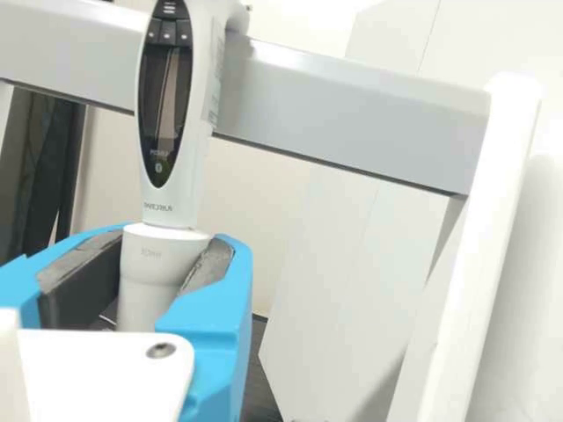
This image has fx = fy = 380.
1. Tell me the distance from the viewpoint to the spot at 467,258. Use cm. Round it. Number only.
17
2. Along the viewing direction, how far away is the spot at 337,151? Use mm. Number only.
183
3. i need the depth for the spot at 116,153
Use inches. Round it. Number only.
42
